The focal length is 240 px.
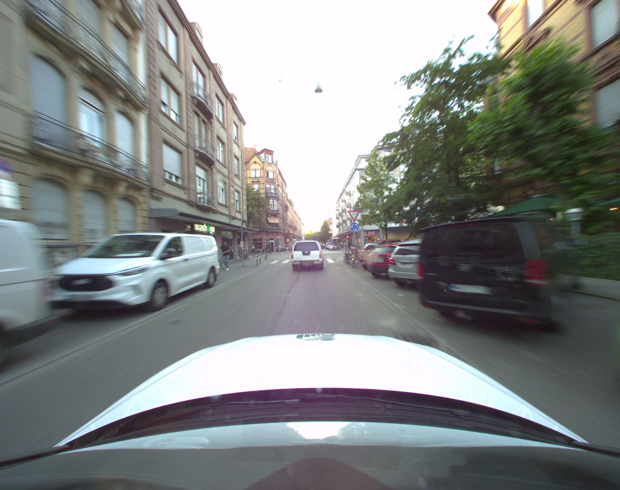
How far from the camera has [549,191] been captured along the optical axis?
9.00 meters

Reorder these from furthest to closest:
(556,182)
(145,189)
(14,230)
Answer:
(145,189)
(556,182)
(14,230)

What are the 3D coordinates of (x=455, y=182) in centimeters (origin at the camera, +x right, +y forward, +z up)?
(841, 1361, 358)

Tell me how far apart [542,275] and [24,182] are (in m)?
11.6

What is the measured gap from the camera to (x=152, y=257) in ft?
18.7

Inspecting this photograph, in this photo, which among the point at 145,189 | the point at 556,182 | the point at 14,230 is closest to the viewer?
the point at 14,230

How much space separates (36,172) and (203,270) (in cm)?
514

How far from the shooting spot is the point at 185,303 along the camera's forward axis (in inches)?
253

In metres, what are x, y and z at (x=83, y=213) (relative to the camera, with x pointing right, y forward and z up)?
(-7.64, 8.07, 1.04)

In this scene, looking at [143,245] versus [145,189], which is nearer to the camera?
[143,245]

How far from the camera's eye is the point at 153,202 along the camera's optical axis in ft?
37.9

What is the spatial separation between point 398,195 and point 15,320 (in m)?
15.9

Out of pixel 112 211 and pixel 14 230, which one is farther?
pixel 112 211

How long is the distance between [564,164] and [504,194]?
26.2 feet

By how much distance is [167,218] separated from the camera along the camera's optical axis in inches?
489

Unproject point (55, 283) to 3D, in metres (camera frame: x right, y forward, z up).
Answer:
(-3.77, 3.54, -0.57)

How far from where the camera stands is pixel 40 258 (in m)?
3.34

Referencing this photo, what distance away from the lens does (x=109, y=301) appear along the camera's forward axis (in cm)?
493

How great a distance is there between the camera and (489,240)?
3717 mm

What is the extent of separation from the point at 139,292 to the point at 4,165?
3458mm

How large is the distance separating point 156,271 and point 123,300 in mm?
861

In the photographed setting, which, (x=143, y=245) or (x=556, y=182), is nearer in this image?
(x=143, y=245)

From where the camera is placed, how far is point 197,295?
24.0ft
